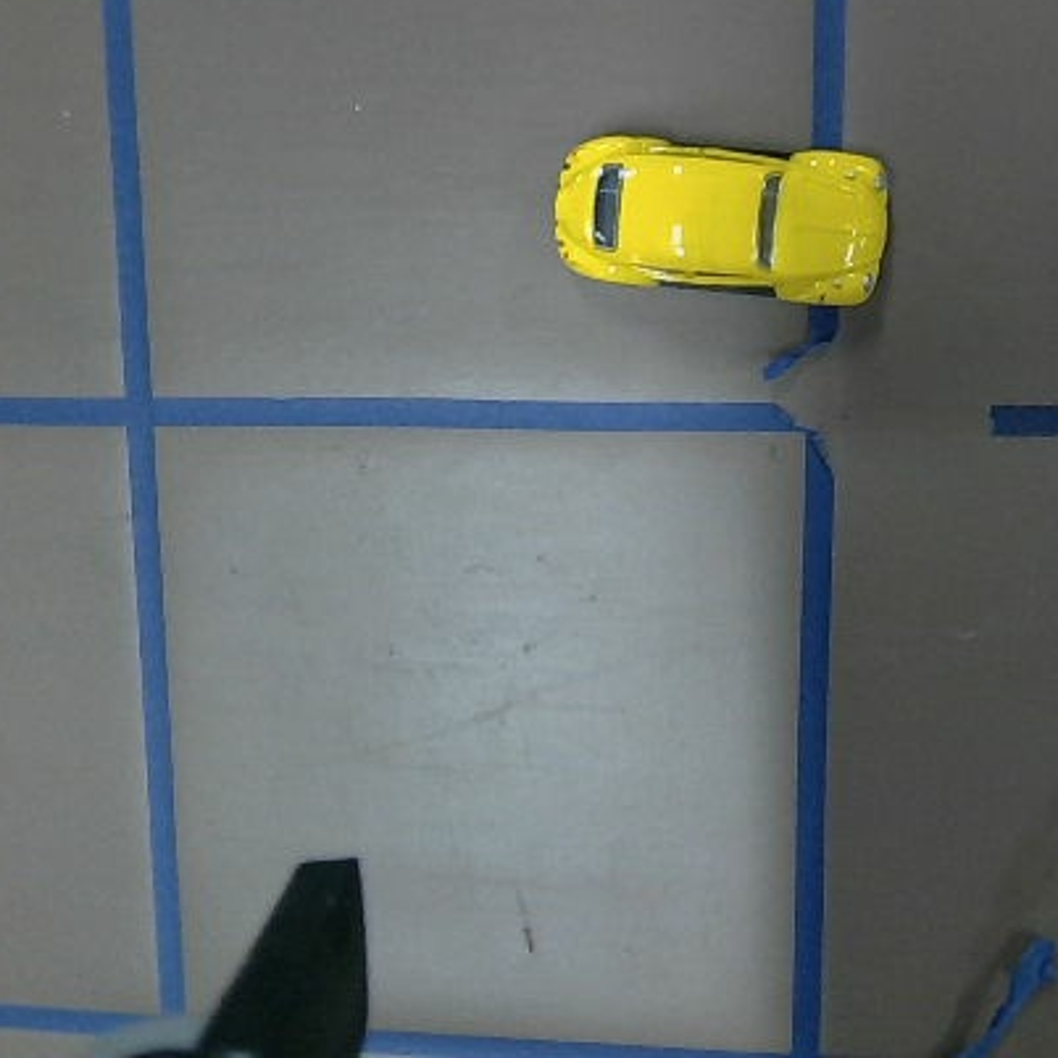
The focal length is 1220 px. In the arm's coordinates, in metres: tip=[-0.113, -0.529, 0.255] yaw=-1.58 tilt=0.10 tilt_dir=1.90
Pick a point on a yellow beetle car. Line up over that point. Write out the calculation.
Yellow beetle car: at (651, 214)
Going straight down, the gripper lands at: (759, 492)
Gap right in the image ~ -0.032 m
Gap up in the image ~ 0.094 m
Image right, in the arm's axes = (cos(yaw), sin(yaw)) = (cos(-1.58), sin(-1.58)) = (-0.009, -1.000)
Image up, in the arm's axes = (-sin(yaw), cos(yaw)) = (1.000, -0.009)
Move = gap right * image right + gap up * image up = -0.032 * (-0.009, -1.000) + 0.094 * (1.000, -0.009) = (0.094, 0.031) m
Goal = tip + move = (-0.113, -0.529) + (0.094, 0.031) = (-0.019, -0.498) m
Distance to move = sqrt(0.094**2 + 0.031**2) = 0.099 m
Lined up to begin with (within 0.02 m)? 0.099 >= 0.02, so no
